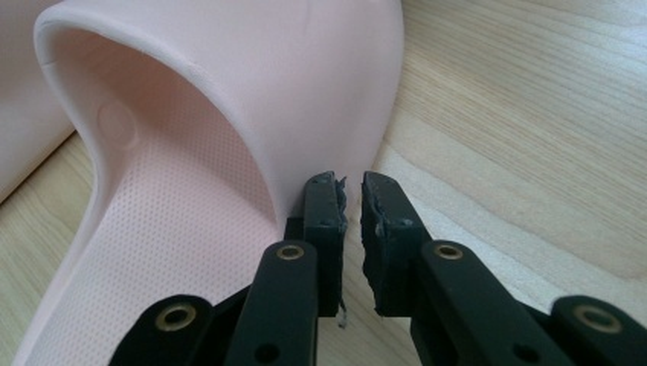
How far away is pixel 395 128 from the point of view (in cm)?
14.8

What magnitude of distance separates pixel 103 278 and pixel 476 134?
0.165m

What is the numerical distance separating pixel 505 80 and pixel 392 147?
6.0 centimetres

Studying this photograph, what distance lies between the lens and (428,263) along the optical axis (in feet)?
0.224

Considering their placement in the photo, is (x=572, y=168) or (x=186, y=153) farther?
(x=186, y=153)

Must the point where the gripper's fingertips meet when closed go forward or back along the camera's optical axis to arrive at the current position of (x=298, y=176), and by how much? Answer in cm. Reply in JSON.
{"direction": "back", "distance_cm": 1.8}

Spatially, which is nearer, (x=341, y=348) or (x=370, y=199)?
(x=370, y=199)

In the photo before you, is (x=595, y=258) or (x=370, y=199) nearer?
(x=370, y=199)

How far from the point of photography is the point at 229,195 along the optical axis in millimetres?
144

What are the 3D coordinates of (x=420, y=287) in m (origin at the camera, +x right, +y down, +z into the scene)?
(0.022, 0.023, 0.073)

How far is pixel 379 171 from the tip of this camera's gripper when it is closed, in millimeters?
34

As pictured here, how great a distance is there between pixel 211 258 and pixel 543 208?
0.131 metres

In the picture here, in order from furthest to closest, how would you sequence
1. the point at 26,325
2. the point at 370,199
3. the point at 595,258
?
1. the point at 26,325
2. the point at 595,258
3. the point at 370,199

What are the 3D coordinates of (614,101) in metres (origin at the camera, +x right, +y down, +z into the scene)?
(0.121, -0.034, 0.136)

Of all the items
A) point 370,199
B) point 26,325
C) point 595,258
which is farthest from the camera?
point 26,325

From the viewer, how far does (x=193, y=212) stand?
14.2cm

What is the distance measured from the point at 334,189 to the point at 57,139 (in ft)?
0.543

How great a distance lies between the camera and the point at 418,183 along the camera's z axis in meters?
0.138

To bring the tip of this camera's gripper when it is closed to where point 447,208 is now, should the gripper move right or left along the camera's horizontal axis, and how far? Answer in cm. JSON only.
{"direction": "right", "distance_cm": 4.1}

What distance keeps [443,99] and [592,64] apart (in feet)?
0.213

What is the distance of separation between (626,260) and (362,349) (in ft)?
0.325

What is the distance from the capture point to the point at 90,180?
6.51 inches

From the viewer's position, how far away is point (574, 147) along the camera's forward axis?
133mm

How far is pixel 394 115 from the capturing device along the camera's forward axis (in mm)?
151

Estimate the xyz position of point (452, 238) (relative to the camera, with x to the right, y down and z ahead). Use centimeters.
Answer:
(5.0, 2.2, 12.9)

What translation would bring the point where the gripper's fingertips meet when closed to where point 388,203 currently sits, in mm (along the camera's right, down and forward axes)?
(8, -1, -28)

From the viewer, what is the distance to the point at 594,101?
138 mm
